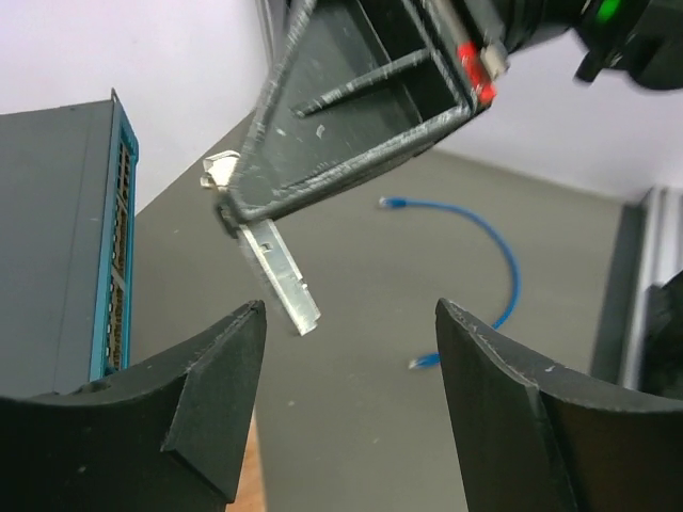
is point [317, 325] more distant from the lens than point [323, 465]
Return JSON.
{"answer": true}
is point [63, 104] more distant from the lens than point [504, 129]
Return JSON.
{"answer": false}
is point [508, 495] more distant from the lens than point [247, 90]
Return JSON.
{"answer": false}
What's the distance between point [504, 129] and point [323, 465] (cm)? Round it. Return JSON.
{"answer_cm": 60}
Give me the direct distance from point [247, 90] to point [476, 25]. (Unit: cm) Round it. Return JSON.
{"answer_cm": 78}
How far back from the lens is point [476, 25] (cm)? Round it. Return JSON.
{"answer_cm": 13}
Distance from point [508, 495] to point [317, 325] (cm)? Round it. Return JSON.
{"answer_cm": 48}
